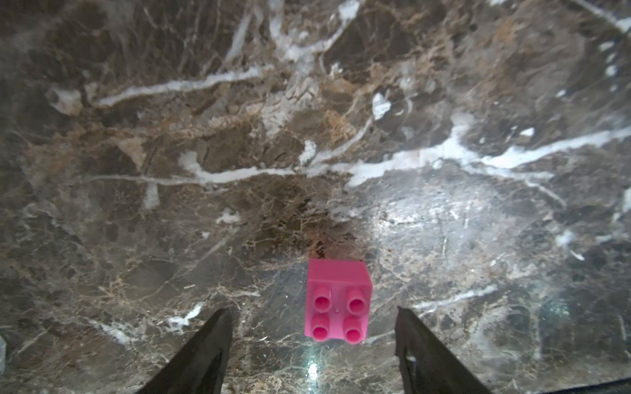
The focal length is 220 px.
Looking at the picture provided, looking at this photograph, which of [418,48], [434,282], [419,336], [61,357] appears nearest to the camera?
[419,336]

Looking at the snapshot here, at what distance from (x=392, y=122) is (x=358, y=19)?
0.044 m

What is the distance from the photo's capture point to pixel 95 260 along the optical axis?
0.127 meters

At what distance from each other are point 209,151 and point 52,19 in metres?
0.084

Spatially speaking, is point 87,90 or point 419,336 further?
point 87,90

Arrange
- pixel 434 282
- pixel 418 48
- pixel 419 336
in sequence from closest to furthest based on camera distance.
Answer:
pixel 419 336, pixel 418 48, pixel 434 282

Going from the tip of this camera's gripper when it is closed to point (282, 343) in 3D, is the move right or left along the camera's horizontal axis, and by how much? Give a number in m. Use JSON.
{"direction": "left", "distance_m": 0.019}

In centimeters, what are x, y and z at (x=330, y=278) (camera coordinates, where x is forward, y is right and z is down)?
(10.3, 0.8, 3.5)

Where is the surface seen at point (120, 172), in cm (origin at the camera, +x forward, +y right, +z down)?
(11.4, -9.9, -1.2)

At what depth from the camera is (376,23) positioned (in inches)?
3.75

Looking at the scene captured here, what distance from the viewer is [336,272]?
0.354 feet

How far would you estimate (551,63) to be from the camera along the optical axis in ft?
0.319

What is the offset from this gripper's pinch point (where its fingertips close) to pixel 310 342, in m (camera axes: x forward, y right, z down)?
(0.043, -0.001, 0.035)

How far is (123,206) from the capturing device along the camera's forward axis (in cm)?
11.8

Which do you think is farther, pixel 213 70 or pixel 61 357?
pixel 61 357

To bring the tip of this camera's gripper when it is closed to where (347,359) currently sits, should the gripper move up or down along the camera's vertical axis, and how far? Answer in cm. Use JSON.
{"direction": "down", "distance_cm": 4.6}

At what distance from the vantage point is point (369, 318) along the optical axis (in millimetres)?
133

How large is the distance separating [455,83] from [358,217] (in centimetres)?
7.3

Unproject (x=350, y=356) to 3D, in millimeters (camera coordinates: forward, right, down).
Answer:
(140, 24, 95)

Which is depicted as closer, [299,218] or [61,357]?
[299,218]

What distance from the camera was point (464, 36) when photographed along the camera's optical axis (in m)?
0.096

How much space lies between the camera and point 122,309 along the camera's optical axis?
13.5 cm

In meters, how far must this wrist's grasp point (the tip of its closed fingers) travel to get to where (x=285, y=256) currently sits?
0.038

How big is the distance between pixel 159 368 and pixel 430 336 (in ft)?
0.561

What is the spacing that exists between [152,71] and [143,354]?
6.35 inches

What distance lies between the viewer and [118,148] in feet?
0.364

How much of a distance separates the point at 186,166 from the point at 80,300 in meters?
0.110
